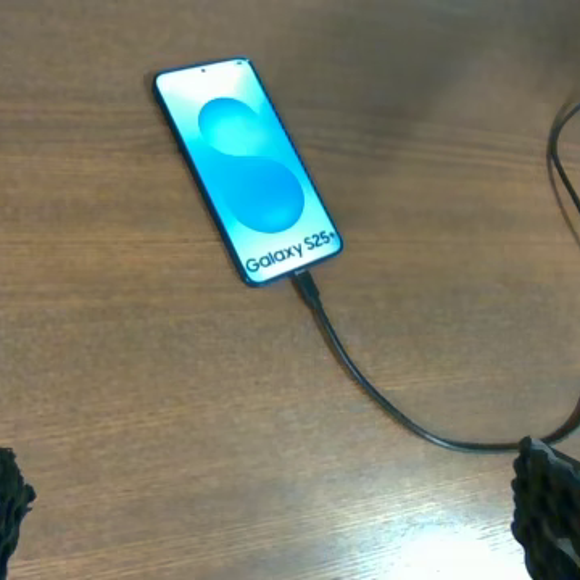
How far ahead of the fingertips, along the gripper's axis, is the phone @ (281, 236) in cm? 24.5
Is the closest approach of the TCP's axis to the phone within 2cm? No.
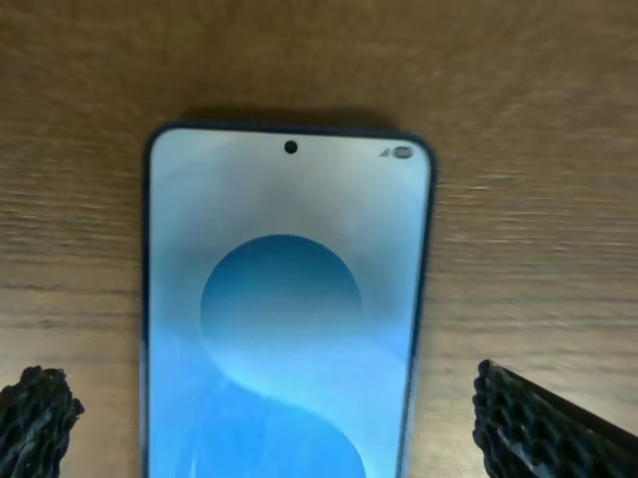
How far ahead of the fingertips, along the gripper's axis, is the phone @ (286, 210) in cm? 3.6
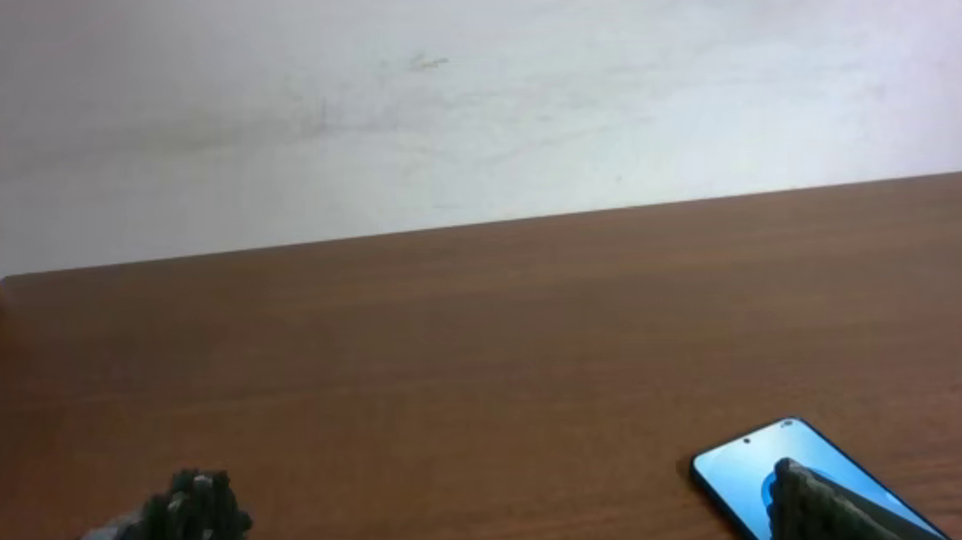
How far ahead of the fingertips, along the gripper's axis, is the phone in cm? 15.5
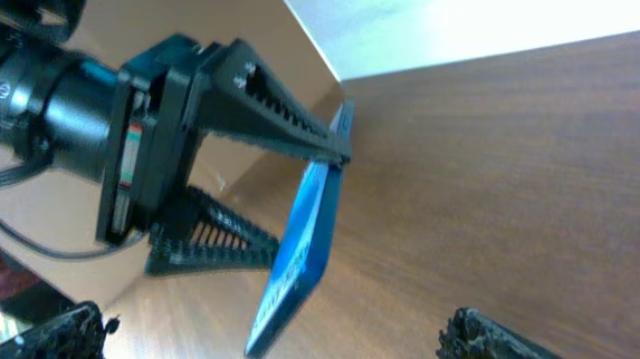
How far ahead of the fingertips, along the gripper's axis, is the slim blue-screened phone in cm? 4.2
